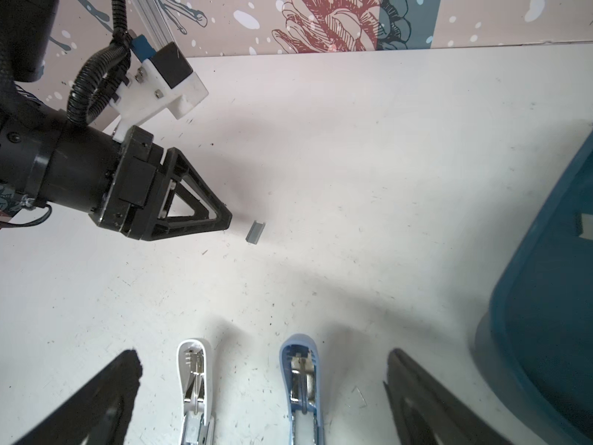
- Teleop check — nudging the hand 9cm forward, would it still be short of the blue bin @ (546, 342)?
[A] Yes [B] No
- B
- Which direction and how far sideways to align the fingertips with the blue bin?
[A] 20cm right [B] 20cm left
- A
